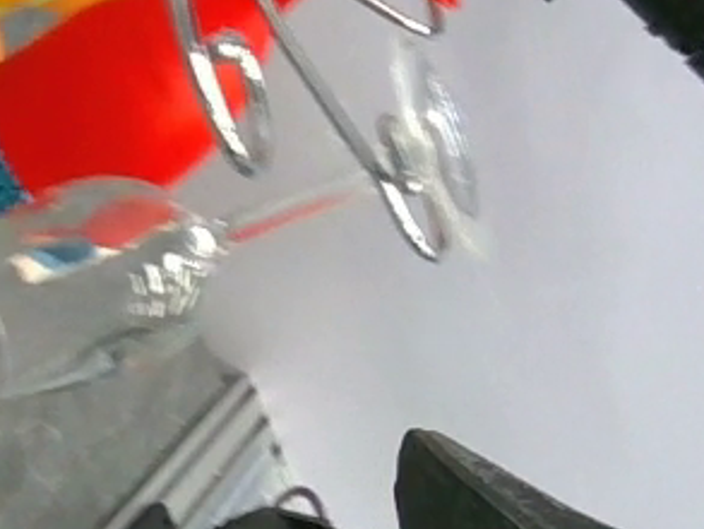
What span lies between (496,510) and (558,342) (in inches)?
29.40

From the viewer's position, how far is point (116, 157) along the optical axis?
15.26 inches

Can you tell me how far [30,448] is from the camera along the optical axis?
0.62 metres

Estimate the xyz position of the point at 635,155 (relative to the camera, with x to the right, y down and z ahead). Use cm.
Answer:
(19.0, -7.5, 79.4)

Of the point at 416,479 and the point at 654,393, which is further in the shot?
the point at 654,393

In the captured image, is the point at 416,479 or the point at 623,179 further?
the point at 623,179

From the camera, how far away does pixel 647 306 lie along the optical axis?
2.706 ft

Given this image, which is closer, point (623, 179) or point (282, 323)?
point (623, 179)

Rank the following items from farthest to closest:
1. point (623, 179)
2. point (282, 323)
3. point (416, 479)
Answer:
point (282, 323) → point (623, 179) → point (416, 479)

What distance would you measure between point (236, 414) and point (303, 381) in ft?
0.22

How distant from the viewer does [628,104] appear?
2.576 feet

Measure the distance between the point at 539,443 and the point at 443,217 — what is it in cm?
61.0

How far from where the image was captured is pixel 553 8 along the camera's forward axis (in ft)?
2.54

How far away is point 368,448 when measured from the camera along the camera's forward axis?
3.060 feet

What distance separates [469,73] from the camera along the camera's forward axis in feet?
2.63

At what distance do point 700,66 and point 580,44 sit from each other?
304 millimetres

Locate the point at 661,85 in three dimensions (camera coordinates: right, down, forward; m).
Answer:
(0.202, -0.120, 0.776)

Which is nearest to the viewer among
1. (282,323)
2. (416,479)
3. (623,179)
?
(416,479)

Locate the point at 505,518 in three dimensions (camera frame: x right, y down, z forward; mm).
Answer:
(15, 26, 113)

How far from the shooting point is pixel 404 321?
0.88m

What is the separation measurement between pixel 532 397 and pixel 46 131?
567 millimetres

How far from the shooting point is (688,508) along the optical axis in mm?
866

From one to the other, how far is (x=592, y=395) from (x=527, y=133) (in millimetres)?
210
